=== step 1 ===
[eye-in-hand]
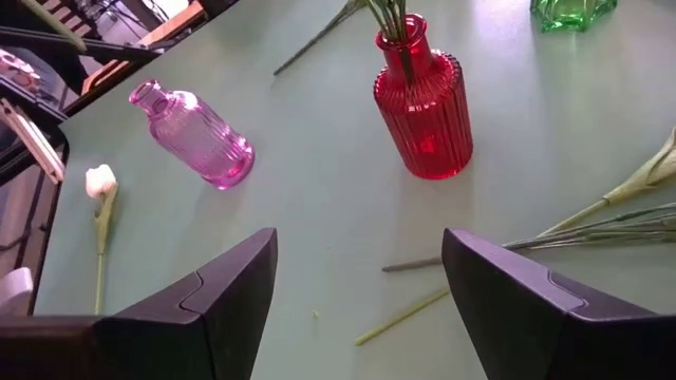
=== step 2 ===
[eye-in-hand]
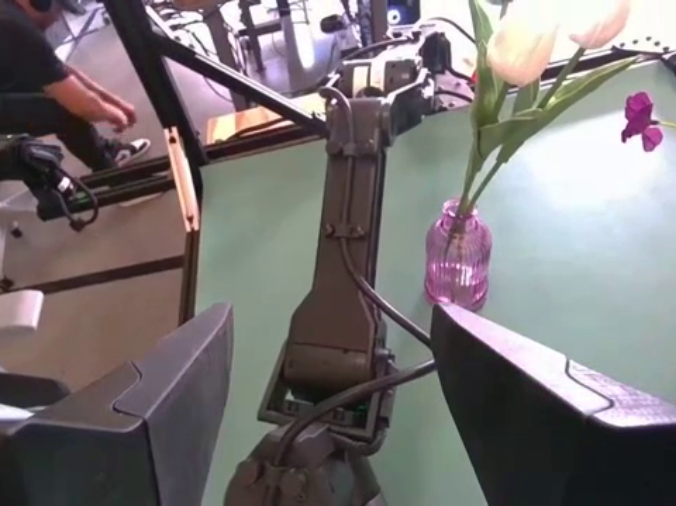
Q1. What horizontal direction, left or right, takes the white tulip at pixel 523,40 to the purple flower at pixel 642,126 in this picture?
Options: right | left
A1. right

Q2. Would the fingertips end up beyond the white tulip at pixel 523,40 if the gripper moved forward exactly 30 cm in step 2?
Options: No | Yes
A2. Yes

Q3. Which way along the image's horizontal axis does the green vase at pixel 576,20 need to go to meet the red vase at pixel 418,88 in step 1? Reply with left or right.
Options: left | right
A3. left

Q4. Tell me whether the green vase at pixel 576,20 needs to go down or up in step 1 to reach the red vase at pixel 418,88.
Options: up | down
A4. down

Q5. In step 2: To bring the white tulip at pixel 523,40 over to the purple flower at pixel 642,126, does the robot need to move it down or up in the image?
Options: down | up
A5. down

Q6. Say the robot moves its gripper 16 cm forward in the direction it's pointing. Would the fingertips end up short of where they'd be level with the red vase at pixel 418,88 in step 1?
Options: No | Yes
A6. No

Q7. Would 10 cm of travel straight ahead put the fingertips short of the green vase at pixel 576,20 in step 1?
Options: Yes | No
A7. Yes

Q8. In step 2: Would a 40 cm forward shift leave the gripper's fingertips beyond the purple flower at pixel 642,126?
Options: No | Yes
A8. Yes

